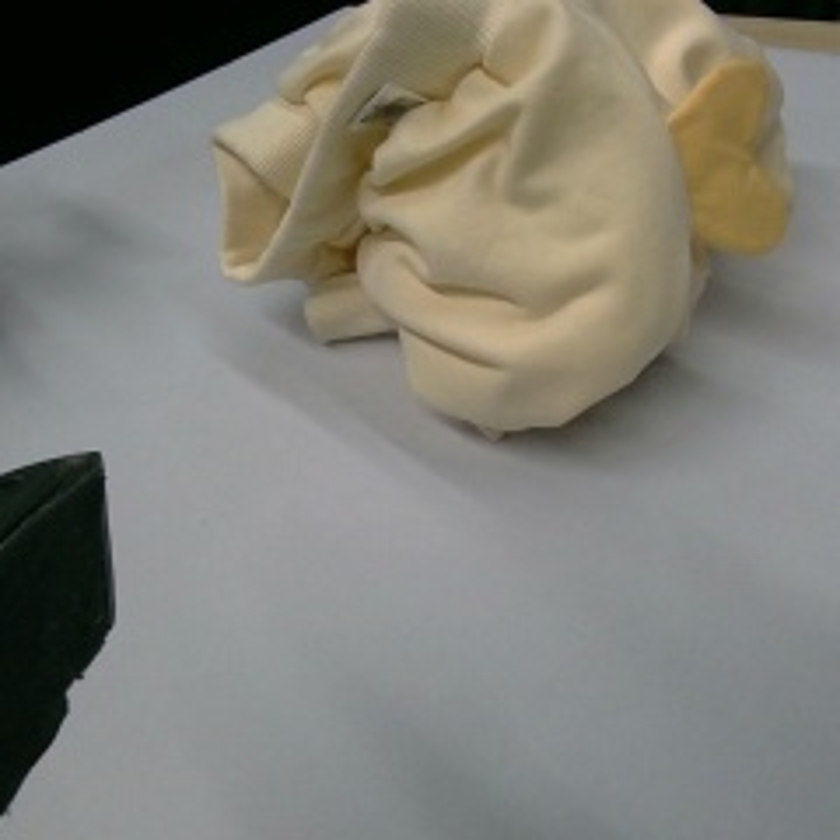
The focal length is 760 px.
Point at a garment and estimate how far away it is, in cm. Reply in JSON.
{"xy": [519, 211], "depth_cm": 19.1}
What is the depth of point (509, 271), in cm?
19.1
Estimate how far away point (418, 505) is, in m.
0.212
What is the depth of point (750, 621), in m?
0.165
